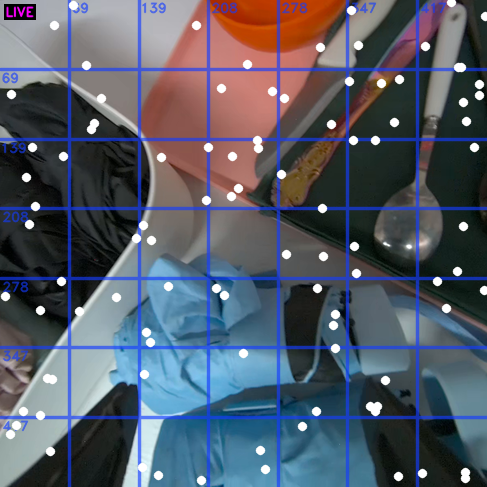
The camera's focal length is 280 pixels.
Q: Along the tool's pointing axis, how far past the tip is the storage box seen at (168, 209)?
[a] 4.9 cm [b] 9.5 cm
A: b
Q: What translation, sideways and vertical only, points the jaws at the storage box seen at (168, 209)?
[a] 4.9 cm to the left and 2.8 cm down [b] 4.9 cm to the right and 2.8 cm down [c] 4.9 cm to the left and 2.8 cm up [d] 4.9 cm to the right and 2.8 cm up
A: c
